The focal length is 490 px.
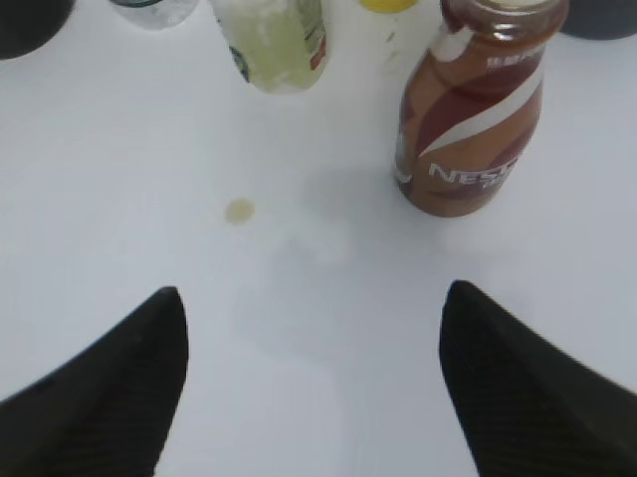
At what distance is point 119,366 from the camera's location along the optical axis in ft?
0.267

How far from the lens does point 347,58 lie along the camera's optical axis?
0.296 metres

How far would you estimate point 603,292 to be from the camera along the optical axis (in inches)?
9.46

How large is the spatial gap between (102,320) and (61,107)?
13.8 cm

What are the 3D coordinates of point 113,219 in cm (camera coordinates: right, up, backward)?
(-11.8, 0.1, -28.1)

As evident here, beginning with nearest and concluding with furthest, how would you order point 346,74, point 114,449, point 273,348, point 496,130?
point 114,449, point 496,130, point 273,348, point 346,74

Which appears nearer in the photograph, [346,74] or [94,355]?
[94,355]

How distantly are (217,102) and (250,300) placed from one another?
0.401 ft

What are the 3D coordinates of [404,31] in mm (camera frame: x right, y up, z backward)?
(51, 115, -298)

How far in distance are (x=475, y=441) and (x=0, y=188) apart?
0.303 metres

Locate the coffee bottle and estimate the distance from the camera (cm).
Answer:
(477, 110), 17.2 cm

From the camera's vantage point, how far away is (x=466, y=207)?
0.244 meters

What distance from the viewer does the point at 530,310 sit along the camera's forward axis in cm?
24.2

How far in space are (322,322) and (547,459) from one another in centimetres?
18.2

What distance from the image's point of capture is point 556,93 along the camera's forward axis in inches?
10.78

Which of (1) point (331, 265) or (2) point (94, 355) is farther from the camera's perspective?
(1) point (331, 265)

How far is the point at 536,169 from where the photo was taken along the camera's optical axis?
262 mm

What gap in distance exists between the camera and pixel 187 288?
26.4cm
